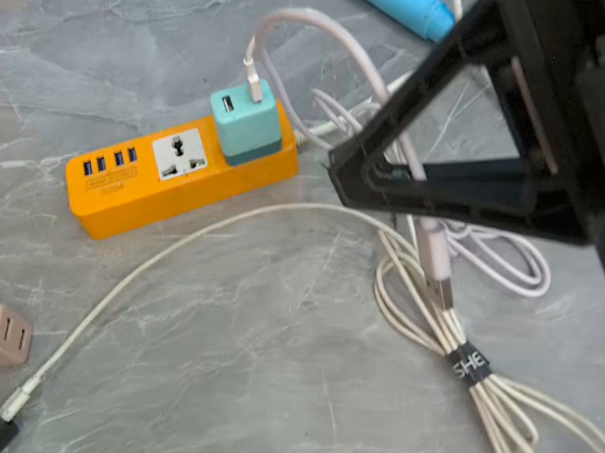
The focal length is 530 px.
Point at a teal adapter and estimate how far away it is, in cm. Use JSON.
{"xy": [250, 138], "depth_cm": 34.6}
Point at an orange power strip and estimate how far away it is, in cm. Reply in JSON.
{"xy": [134, 183], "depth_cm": 36.2}
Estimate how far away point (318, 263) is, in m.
0.364
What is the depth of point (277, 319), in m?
0.345
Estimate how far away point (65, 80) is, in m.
0.450
